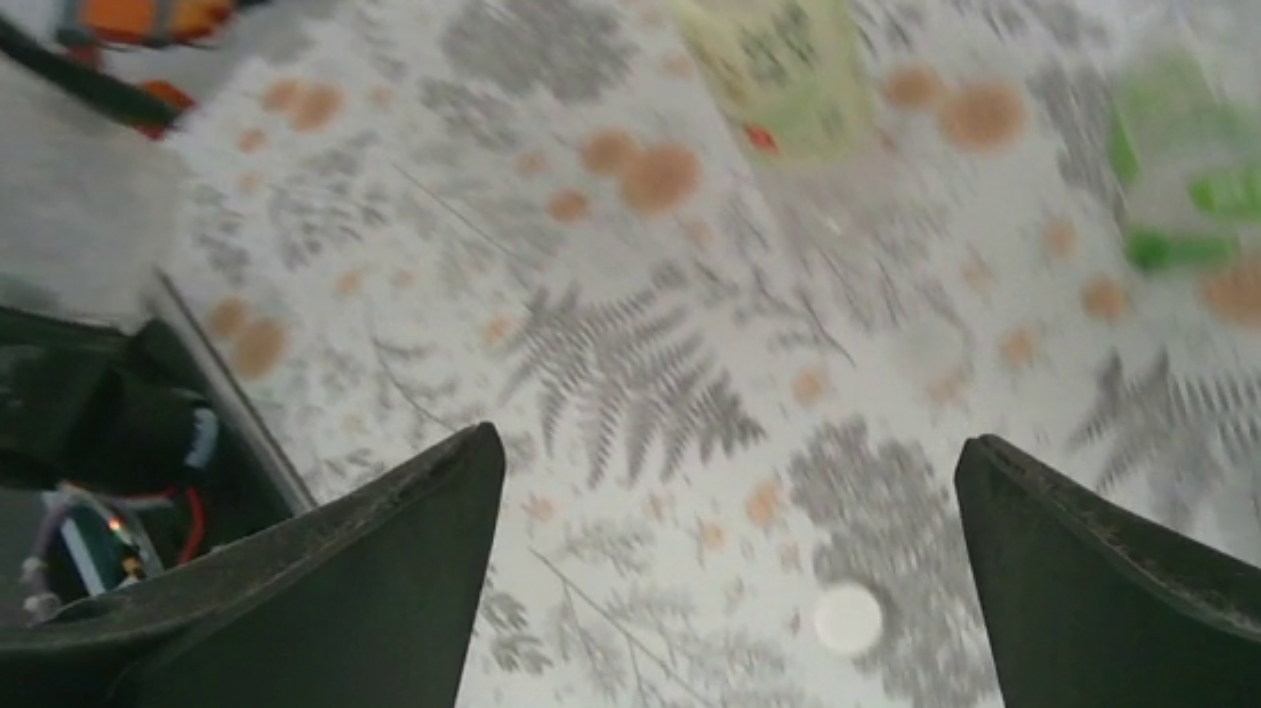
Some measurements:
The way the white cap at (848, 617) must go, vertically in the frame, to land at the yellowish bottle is up.
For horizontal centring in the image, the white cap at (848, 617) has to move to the left.
